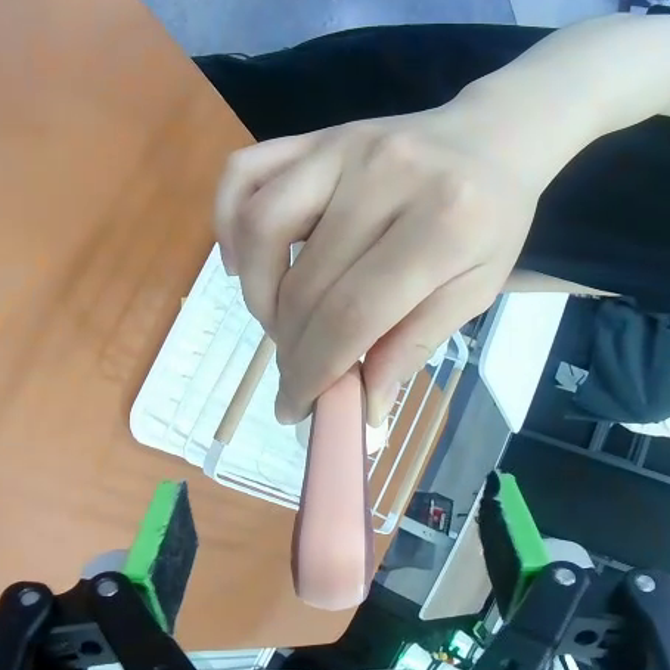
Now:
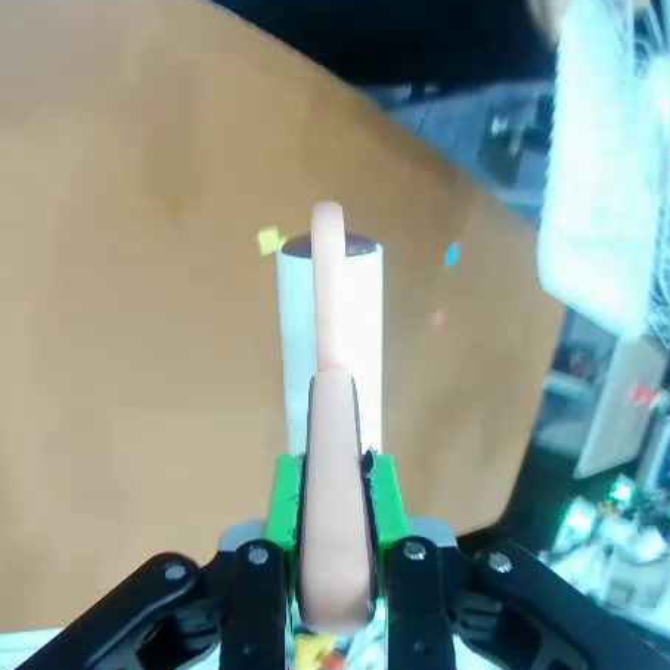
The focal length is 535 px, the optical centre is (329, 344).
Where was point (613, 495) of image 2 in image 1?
[449, 648]
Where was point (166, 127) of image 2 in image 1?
[131, 177]
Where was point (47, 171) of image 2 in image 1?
[23, 176]
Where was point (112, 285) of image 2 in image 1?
[42, 302]
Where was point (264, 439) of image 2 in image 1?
[135, 496]
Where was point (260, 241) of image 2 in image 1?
[179, 307]
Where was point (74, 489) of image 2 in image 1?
out of view
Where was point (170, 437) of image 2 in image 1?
[51, 466]
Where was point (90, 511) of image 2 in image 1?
out of view
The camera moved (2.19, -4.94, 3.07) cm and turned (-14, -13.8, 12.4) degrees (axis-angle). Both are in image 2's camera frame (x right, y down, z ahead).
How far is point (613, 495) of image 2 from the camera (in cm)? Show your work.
Match in image 1: (449, 648)
Lens distortion: too large to triangulate
Depth ≈ 230.0 cm
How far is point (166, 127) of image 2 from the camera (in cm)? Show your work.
Match in image 1: (131, 177)
Lens distortion: too large to triangulate
Depth ≈ 40.2 cm
